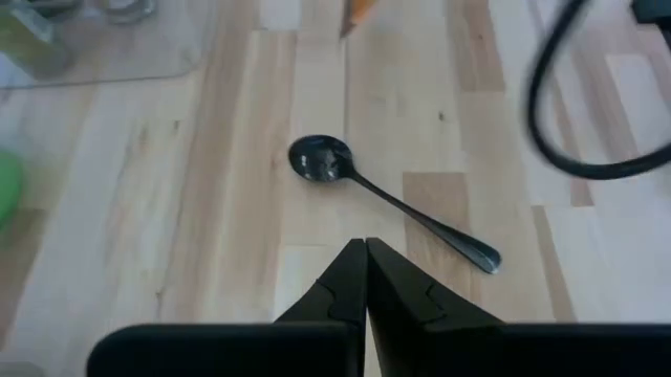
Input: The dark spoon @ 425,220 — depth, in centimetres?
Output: 23.3 cm
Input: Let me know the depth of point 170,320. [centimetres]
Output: 22.0 cm
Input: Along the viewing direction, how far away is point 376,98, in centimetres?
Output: 28.0 cm
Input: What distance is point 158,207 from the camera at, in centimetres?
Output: 25.1 cm
